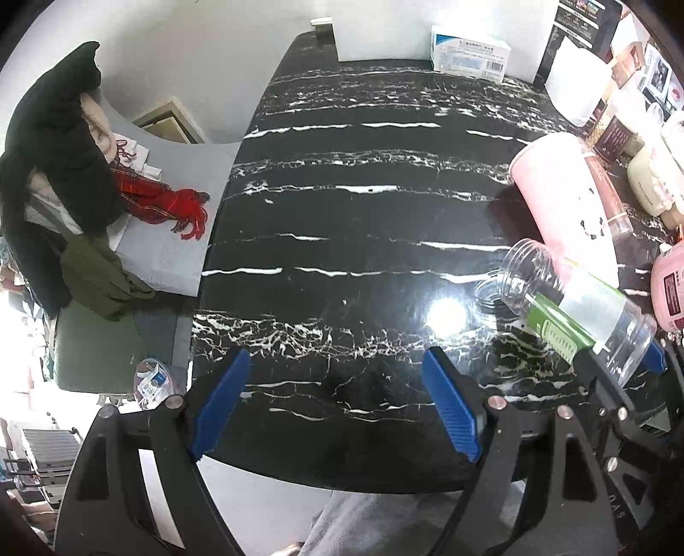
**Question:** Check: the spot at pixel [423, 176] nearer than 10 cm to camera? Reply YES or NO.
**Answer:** NO

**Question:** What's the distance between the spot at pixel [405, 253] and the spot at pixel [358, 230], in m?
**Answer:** about 0.047 m

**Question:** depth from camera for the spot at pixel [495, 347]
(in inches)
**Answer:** about 7.3 in

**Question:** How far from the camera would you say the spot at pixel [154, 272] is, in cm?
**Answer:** about 58.7 cm

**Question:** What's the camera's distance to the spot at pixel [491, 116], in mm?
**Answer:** about 259 mm

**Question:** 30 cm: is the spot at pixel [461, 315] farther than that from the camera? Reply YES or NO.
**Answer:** NO

